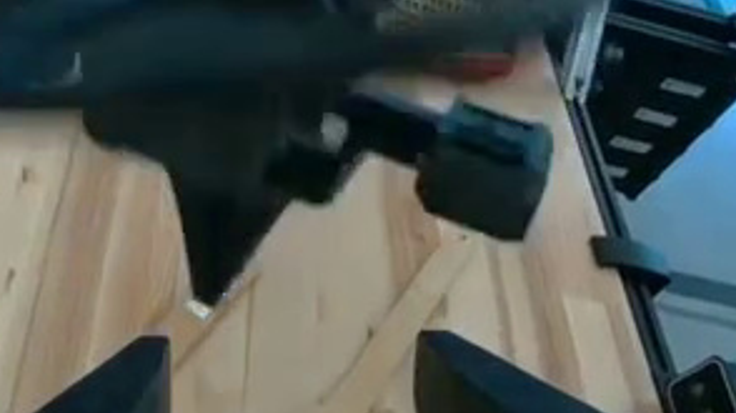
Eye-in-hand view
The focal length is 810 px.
Which of the spot at (354, 219) and the spot at (639, 186) is the camera farther from?
Answer:
The spot at (639, 186), it's more distant.
How far off is the spot at (577, 73) from whoever took this picture?
Answer:
Looks like 29.9 inches.
Depth to the spot at (564, 351), please.
Answer:
The spot at (564, 351) sits about 21.8 inches away.
Is the spot at (714, 386) less than 11 inches out from the lens? Yes or no?
Answer:
No
Compute the depth of the spot at (604, 384) in camera coordinates.
Answer:
It's 21.5 inches away.
Distance of the spot at (53, 183) from camera < 10 inches? Yes or no?
Answer:
No
Roughly how far is the spot at (354, 219) from the spot at (604, 384) in the actual scene?
Answer:
That's roughly 7.5 inches.
